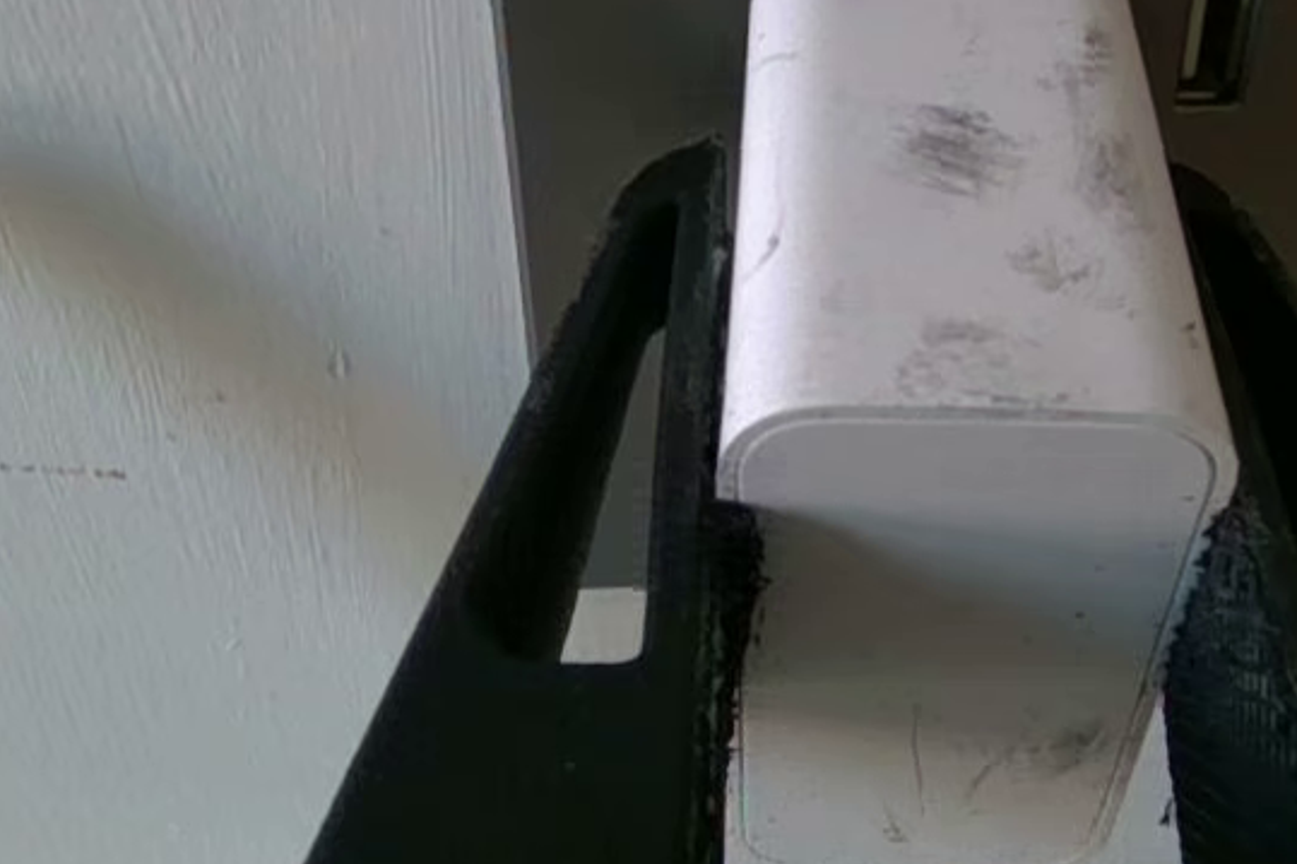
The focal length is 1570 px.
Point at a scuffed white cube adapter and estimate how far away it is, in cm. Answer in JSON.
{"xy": [973, 405], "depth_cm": 8.9}
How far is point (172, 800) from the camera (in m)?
0.182
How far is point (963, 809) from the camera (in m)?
0.112
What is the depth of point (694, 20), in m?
0.127
